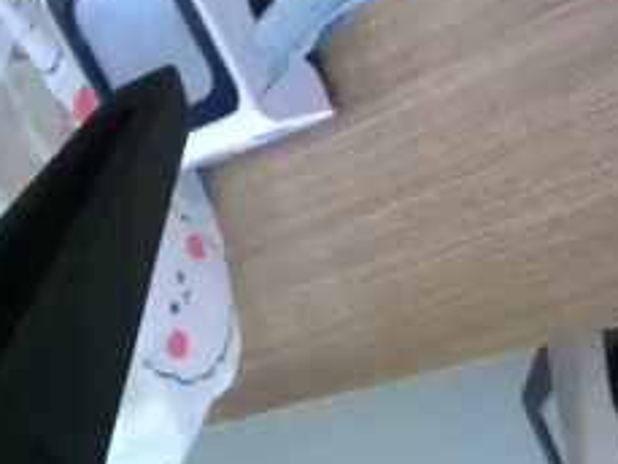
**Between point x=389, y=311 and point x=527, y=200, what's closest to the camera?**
point x=527, y=200

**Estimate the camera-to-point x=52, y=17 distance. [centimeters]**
45

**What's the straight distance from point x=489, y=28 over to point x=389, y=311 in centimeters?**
15

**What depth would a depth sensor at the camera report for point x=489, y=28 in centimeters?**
36

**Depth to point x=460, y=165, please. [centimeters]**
39

